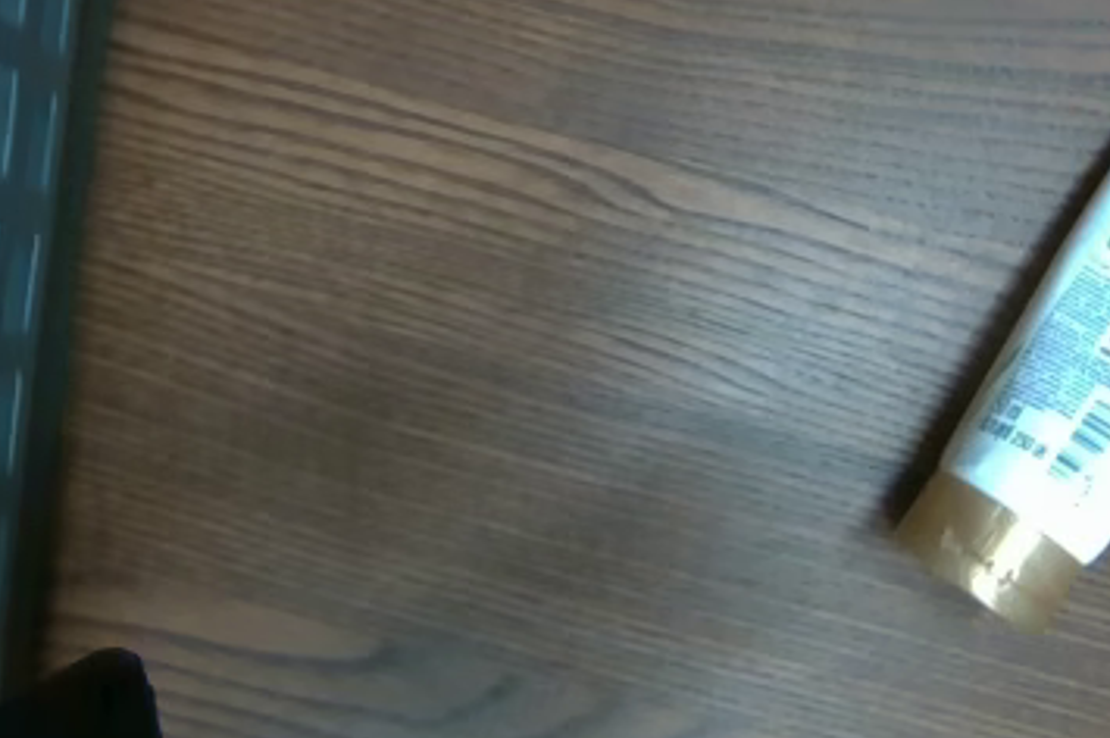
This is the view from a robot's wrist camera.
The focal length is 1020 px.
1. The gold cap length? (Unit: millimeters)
46 millimetres
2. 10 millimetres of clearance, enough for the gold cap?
no
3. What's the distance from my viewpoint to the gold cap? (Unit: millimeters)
272 millimetres
